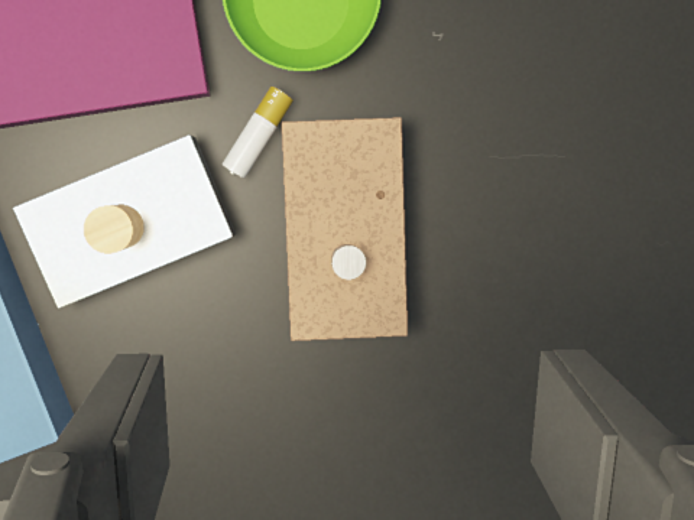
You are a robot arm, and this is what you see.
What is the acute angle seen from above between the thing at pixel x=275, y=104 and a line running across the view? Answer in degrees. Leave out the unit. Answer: 57
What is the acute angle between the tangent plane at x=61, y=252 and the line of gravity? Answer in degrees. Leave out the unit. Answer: 90
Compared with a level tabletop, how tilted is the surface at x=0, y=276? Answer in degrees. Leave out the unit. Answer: 89
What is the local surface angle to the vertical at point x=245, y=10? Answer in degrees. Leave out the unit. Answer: 40
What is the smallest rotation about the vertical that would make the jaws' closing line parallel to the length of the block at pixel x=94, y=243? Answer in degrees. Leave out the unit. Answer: 22
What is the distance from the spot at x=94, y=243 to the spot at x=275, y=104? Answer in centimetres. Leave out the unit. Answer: 12
